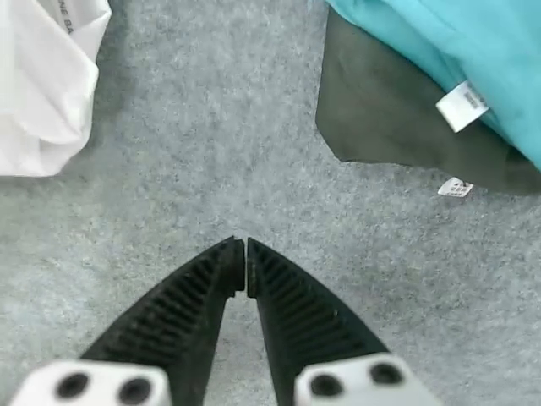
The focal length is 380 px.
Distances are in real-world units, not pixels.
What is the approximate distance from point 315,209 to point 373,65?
9.1 centimetres

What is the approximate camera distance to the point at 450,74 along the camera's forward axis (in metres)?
0.144

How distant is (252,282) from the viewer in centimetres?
11.9

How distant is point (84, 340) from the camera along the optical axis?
0.247m

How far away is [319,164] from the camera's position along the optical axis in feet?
0.694

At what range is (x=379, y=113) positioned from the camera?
15.5cm

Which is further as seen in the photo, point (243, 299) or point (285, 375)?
point (243, 299)

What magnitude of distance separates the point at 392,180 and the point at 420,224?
0.033 metres

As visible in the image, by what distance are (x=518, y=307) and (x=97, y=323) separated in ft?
0.880

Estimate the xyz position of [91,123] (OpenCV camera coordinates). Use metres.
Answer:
(-0.091, -0.039, 0.201)

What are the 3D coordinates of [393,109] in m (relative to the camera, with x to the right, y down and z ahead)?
(0.051, -0.035, 0.153)

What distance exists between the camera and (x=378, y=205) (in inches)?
8.69

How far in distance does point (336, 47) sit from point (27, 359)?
0.876 ft

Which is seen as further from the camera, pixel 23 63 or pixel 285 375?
pixel 23 63

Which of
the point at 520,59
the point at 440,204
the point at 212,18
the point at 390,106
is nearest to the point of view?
the point at 520,59

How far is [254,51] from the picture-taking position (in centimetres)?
19.1

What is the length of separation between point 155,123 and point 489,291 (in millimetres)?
224

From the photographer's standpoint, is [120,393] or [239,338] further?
[239,338]

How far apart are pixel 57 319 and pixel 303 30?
0.735 ft

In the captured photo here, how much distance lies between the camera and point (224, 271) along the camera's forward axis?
116mm

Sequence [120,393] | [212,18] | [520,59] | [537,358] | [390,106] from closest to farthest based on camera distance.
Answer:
[120,393]
[520,59]
[390,106]
[212,18]
[537,358]

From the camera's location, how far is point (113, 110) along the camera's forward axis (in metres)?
0.199

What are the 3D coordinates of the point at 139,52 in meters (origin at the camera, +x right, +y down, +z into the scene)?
(-0.062, -0.071, 0.190)
